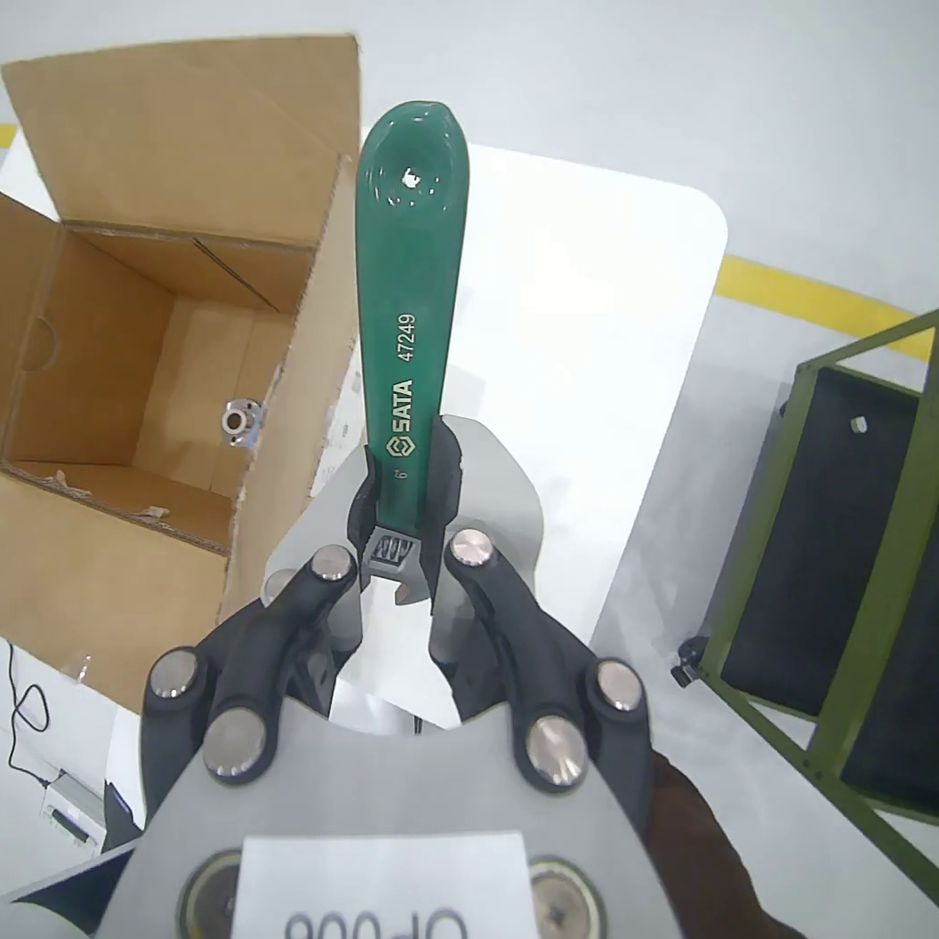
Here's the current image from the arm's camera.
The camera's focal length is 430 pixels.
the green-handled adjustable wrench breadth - 0.8 inches
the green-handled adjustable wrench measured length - 4.8 inches
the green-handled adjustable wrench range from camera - 3.7 inches
